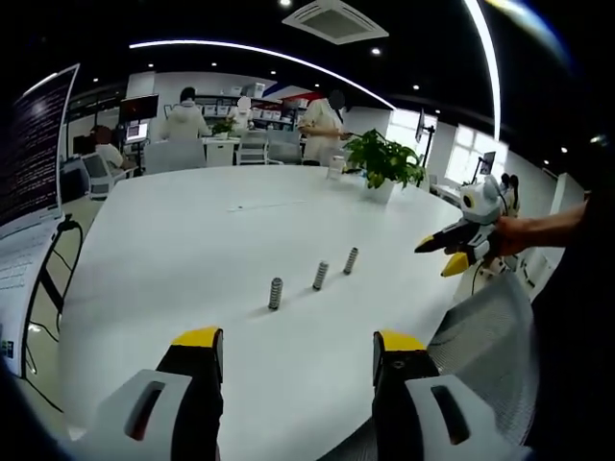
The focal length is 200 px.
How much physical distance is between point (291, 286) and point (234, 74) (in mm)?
6301

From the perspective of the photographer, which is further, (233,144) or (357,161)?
(233,144)

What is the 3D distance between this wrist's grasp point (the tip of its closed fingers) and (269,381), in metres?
0.142

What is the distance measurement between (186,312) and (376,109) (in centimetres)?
739.0

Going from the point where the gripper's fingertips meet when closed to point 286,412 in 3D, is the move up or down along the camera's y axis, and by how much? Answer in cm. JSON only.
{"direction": "down", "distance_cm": 13.2}

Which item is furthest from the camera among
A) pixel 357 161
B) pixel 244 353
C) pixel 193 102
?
pixel 193 102

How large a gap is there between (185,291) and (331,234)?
382mm

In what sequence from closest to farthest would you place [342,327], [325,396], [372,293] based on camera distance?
[325,396] → [342,327] → [372,293]

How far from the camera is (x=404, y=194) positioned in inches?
49.59

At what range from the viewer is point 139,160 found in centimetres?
247.3

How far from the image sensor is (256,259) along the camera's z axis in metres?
0.396

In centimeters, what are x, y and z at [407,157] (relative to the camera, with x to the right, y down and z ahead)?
(46.9, -36.8, 76.2)

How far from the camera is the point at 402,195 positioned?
122.4 centimetres

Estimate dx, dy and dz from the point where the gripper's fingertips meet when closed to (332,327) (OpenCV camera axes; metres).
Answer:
(0.041, 0.073, 0.169)

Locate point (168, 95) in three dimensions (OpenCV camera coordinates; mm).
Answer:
(-3626, -3913, 3538)

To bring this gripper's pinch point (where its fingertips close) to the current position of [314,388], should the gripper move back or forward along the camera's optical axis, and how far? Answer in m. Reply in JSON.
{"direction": "forward", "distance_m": 0.080}

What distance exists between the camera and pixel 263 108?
192.04 inches

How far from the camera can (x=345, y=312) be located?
1.030 feet

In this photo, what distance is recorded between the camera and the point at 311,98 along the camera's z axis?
550.4 centimetres

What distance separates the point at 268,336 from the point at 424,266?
44.7 cm

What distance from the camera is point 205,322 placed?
0.816 feet

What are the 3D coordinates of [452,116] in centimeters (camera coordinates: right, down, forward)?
(413.9, -340.6, 367.1)

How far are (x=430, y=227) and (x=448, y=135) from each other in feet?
18.081

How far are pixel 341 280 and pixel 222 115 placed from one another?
5829mm

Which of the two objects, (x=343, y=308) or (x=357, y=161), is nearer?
(x=343, y=308)

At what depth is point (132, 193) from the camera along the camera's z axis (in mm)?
581

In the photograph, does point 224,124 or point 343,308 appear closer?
point 343,308
